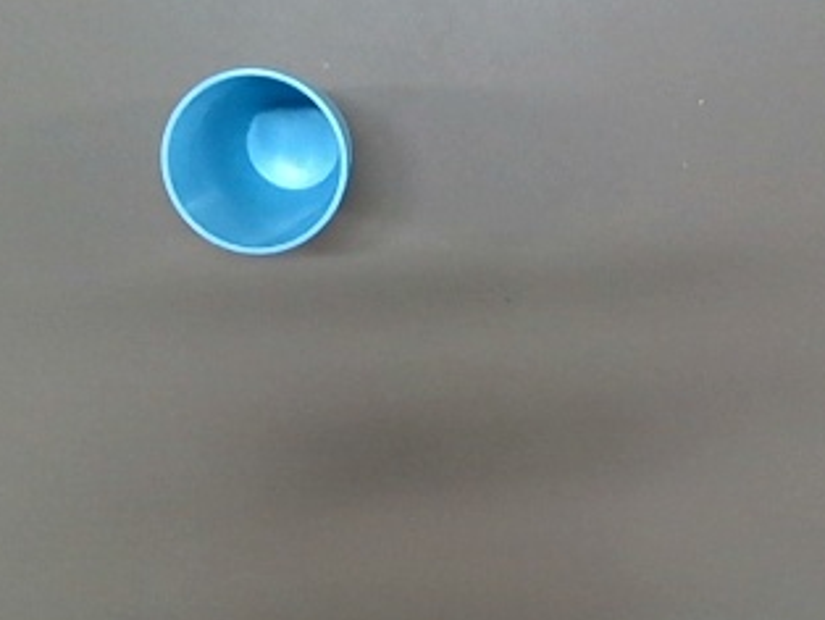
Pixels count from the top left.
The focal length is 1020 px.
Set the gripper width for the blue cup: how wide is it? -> 9.4 cm.
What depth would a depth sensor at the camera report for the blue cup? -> 53.4 cm.
